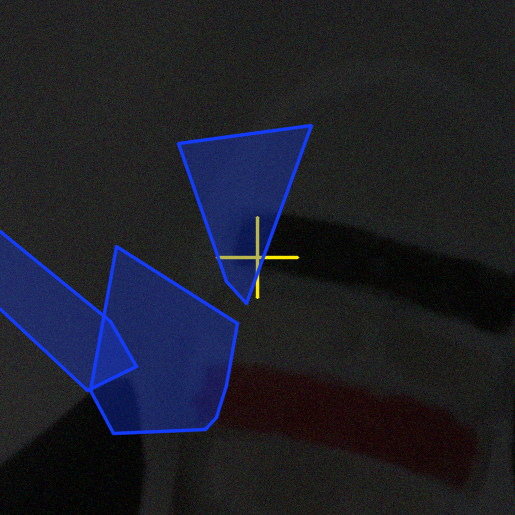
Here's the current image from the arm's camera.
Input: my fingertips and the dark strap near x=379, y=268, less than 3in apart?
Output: yes
